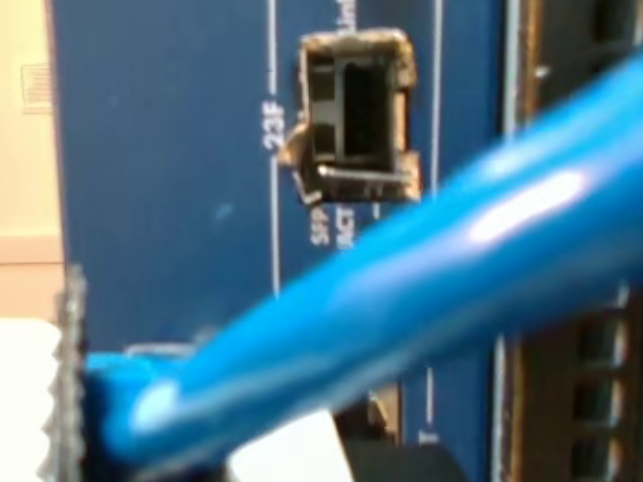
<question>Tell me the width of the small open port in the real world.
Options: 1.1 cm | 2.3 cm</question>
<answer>1.1 cm</answer>
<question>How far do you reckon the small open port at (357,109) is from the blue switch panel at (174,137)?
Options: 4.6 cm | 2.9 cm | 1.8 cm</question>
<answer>1.8 cm</answer>
